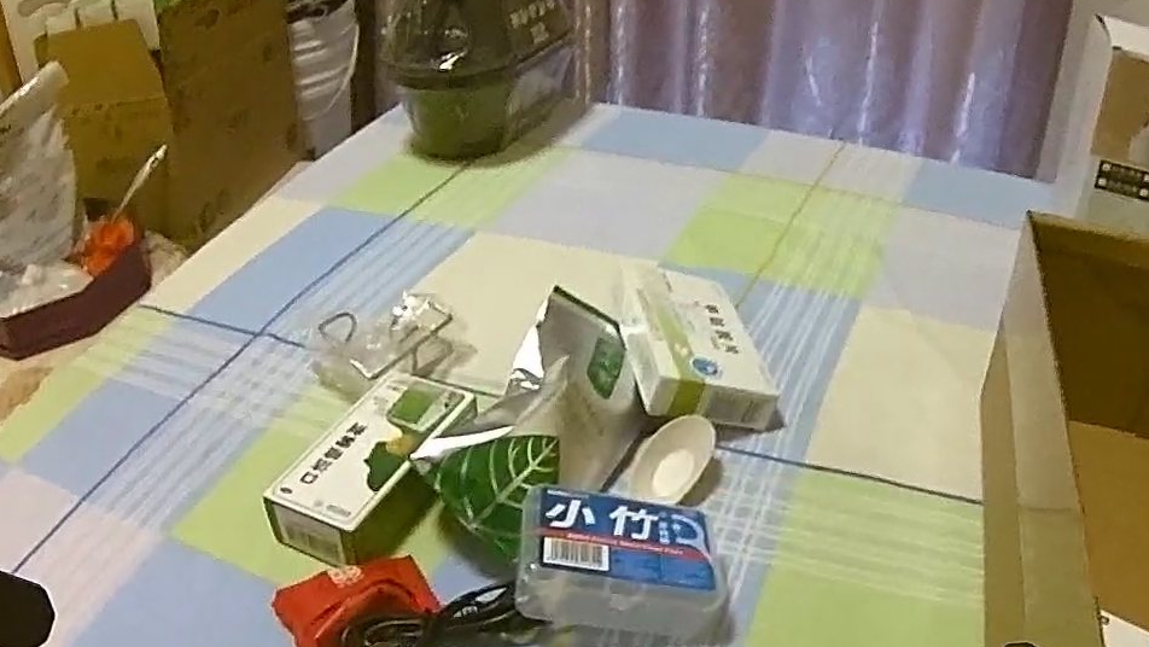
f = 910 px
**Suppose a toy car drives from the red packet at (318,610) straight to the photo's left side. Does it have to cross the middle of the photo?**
no

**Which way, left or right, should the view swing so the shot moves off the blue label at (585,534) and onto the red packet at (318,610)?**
left

